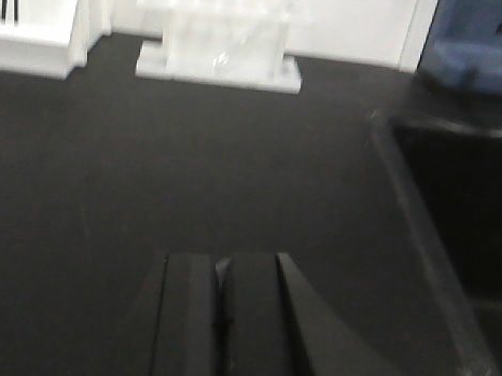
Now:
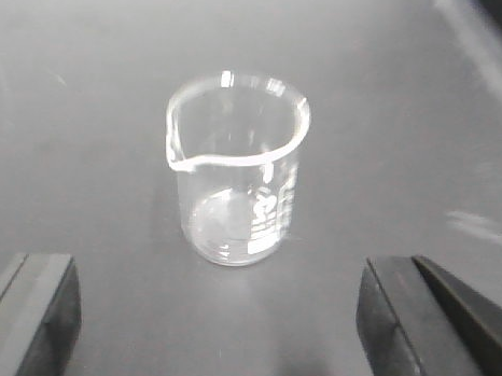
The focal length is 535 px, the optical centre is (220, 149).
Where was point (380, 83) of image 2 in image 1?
[348, 260]
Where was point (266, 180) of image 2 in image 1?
hidden
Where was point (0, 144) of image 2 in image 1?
[83, 272]
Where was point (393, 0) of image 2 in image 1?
[366, 194]
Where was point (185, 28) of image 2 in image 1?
[214, 196]
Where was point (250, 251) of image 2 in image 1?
hidden
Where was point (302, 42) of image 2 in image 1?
[296, 219]
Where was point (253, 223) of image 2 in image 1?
hidden
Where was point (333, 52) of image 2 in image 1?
[318, 230]
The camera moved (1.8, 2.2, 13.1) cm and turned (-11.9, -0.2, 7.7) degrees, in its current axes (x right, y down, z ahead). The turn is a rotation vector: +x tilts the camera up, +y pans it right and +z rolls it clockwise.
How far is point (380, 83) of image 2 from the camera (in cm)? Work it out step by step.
In image 1: (348, 260)
Lens distortion: small
Without the rotation = (348, 260) rotated by (11.9, 0.2, -7.7) degrees = (354, 130)
Parallax in y = 130 - 83 = 47 px
Pixels from centre = 130 - 149 = -19 px
Depth = (focal length · move down - pixels from centre · move ahead) / parallax = (535 · 2.2 - (-19) · 13.1) / 47 = (1177 - (-248.9)) / 47 = 1425.9 / 47 = 30.3 cm
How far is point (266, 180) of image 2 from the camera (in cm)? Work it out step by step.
In image 1: hidden, so can't triangulate
Estimated depth ≈ 17.5 cm
